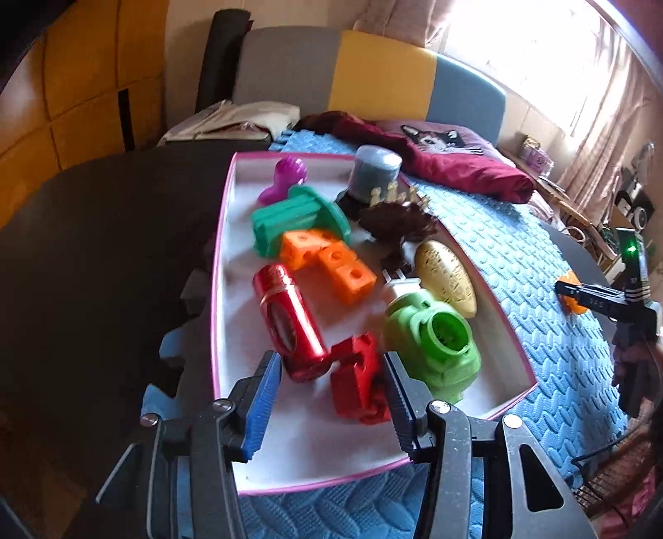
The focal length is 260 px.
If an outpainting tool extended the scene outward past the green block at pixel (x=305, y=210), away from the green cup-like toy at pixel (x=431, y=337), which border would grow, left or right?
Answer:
left
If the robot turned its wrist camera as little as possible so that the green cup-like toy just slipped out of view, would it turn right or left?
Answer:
left
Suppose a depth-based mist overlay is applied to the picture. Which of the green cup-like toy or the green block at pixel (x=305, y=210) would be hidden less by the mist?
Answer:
the green cup-like toy
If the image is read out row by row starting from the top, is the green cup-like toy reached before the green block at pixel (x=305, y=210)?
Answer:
no
